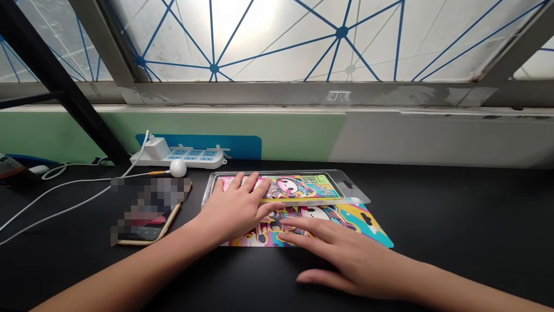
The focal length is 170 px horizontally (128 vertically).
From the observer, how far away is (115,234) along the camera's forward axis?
8.82 inches

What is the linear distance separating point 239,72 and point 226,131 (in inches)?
7.19

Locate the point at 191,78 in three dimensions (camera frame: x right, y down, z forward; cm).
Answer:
(-20.5, -24.8, 39.3)

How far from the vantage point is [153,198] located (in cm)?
49.7

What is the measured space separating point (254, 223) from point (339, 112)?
0.34m

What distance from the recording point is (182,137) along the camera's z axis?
437 millimetres

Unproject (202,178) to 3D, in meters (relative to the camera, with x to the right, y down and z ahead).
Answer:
(-0.181, 0.071, 0.396)

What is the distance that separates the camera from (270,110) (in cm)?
41.3

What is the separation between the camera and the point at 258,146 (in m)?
0.47

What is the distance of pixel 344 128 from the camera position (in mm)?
435

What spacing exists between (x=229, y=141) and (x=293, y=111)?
7.57 inches

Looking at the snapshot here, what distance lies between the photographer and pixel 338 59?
1.320 feet

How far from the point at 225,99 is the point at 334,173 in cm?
35.4

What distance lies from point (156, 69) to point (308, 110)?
0.38 m

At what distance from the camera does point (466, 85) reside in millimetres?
463

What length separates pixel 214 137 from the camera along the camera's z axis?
444 mm

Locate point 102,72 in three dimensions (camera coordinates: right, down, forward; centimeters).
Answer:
(-46.2, -29.7, 39.7)
